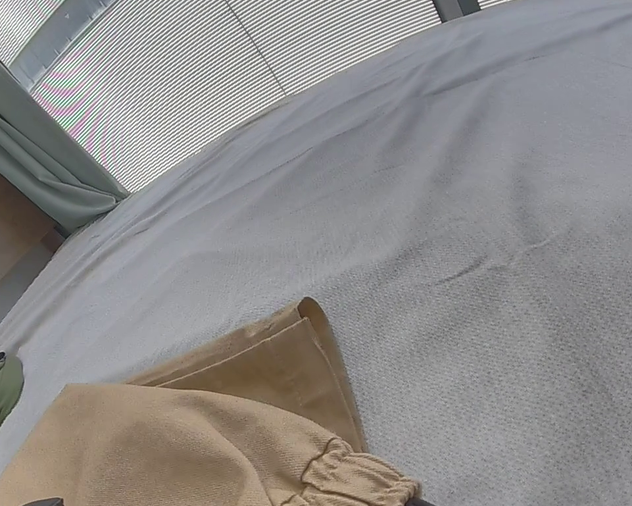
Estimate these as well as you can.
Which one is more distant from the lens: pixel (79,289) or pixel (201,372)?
pixel (79,289)

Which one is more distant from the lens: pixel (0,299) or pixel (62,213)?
pixel (62,213)

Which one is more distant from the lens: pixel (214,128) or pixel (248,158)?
pixel (214,128)

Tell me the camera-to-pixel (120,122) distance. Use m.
1.069

